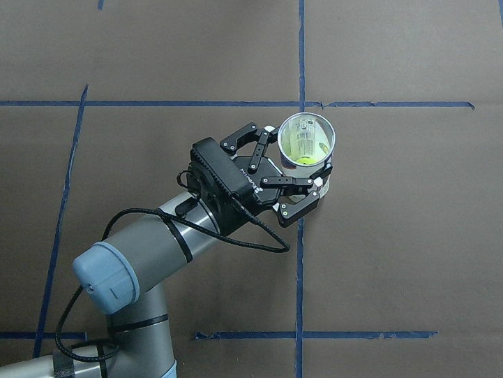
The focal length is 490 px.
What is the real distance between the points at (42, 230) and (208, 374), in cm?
36.6
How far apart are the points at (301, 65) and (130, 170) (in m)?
0.364
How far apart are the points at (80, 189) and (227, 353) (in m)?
0.372
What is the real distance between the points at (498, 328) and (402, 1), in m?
0.633
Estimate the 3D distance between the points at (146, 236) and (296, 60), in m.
0.502
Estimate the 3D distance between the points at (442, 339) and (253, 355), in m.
0.292
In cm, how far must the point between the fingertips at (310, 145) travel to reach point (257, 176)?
9.4
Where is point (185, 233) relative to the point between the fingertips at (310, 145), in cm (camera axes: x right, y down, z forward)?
-14.0, 10.4, -12.4
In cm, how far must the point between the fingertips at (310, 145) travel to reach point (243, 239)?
23.4
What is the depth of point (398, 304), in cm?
77.3
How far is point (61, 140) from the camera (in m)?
0.864
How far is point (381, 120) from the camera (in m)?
0.888
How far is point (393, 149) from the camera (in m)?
0.865
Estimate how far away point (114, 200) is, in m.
0.829
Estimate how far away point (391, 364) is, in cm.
74.1
